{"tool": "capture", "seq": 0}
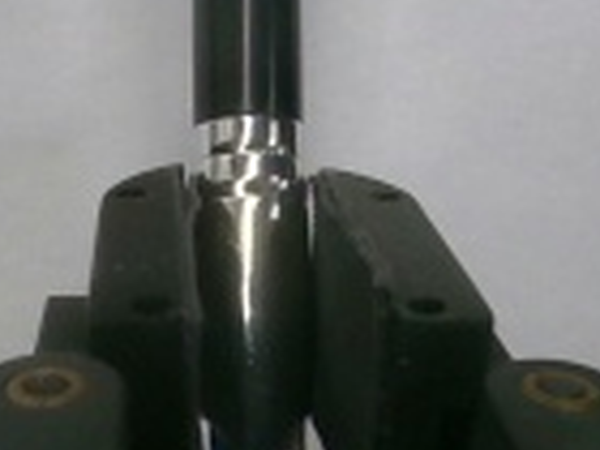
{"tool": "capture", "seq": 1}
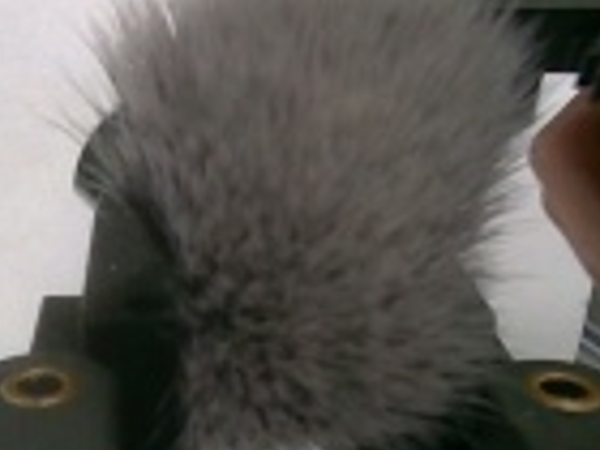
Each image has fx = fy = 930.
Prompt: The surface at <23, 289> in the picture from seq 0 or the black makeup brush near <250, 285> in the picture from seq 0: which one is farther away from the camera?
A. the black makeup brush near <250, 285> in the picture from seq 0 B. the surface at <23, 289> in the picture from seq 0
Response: B

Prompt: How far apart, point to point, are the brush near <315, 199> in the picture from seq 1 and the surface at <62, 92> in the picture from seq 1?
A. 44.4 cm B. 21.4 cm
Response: B

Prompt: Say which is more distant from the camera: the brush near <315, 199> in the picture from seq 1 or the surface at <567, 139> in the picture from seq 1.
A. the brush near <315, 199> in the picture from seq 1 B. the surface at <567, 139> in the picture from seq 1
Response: B

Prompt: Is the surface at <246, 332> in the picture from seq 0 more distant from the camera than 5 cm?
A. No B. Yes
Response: B

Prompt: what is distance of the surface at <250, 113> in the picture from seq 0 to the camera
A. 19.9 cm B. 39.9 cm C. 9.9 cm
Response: C

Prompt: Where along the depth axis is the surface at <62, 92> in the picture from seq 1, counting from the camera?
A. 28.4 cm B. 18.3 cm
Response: A

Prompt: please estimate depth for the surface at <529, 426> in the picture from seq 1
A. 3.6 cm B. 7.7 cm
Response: B

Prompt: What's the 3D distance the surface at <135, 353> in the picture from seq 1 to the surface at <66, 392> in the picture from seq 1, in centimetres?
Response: 1.0 cm

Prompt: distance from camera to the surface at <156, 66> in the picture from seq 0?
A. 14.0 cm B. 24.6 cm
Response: A

